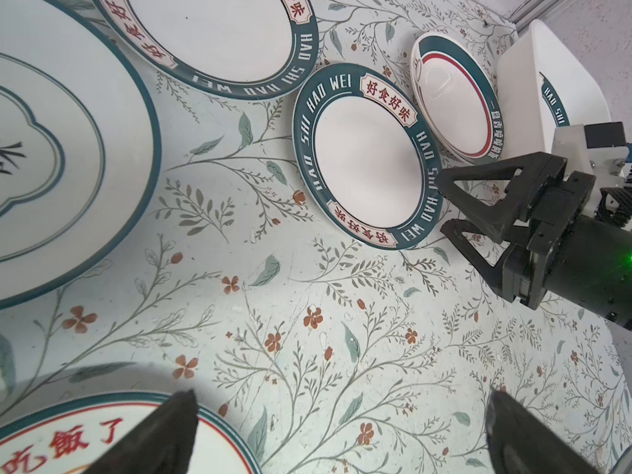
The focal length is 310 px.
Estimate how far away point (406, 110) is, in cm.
34.7
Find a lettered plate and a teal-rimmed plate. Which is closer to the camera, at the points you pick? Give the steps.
Lettered plate: pixel (221, 23), depth ≈ 25.5 cm
Teal-rimmed plate: pixel (17, 465), depth ≈ 14.2 cm
Comparison: 14.2 < 25.5
Answer: teal-rimmed plate
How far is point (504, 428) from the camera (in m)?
0.083
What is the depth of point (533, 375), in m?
0.382
